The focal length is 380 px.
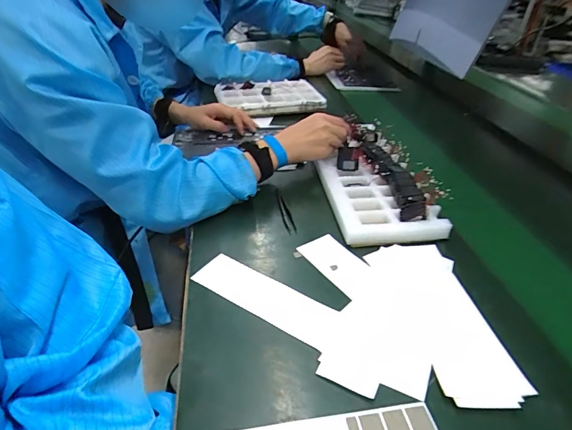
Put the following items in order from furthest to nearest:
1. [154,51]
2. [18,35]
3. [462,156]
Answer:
[154,51] → [462,156] → [18,35]

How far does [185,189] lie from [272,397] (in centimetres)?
30.4

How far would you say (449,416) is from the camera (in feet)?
1.121

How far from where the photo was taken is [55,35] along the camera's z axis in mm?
456

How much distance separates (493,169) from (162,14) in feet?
3.271

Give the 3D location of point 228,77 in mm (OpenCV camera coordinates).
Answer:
(-162, -390, 1085)

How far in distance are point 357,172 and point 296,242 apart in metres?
0.183

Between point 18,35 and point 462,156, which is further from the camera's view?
point 462,156

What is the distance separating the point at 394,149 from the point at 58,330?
60.5 cm

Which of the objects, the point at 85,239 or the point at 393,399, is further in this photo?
the point at 393,399

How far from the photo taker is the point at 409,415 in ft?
1.123

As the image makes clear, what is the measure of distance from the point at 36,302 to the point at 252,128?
670 mm

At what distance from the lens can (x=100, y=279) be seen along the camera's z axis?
0.935ft

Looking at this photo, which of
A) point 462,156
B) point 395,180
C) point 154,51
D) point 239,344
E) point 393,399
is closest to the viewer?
point 393,399

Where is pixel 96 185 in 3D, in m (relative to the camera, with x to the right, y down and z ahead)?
(-0.256, -0.040, 0.515)

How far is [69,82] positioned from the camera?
46.5cm

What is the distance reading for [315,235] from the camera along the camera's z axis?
55.3cm

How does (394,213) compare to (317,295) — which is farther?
(394,213)

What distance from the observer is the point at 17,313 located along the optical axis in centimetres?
21.5

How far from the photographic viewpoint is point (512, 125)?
53.14 inches

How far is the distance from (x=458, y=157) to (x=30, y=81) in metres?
0.926

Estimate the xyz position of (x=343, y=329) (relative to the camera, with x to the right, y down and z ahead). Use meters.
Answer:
(0.065, 0.130, 0.436)

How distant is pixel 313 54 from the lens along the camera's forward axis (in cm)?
115.7
